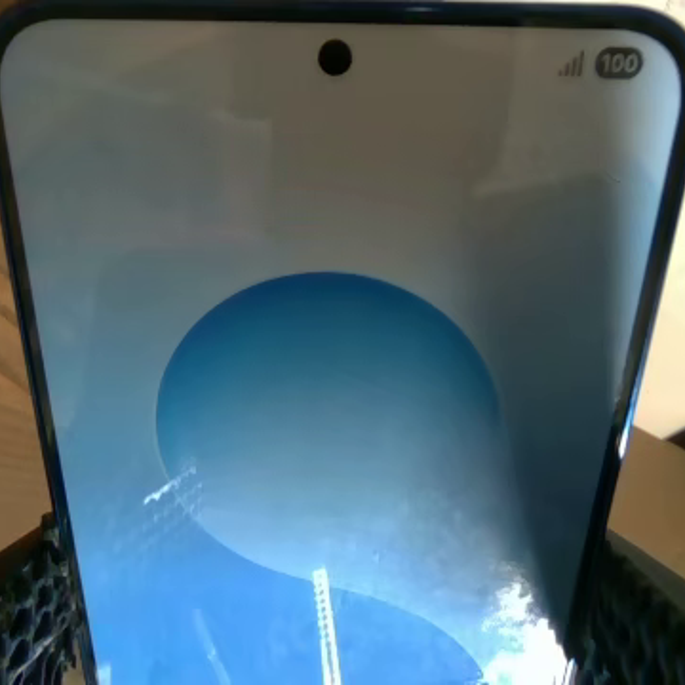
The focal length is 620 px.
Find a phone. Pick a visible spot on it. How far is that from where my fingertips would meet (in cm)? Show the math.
Where the fingertips would meet: at (324, 562), depth ~ 9.5 cm
Phone: at (339, 196), depth ~ 6.7 cm
Forward = object depth - fingertip depth = 6.7 - 9.5 = -2.8 cm
Right of the fingertips ~ 0.2 cm
Down from the fingertips ~ -5.0 cm
Total distance = sqrt(forward**2 + right**2 + down**2) = sqrt((-2.8)**2 + 0.2**2 + (-5.0)**2) = 5.7 cm
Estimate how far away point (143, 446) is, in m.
0.080
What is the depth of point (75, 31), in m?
0.063
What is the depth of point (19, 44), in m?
0.064
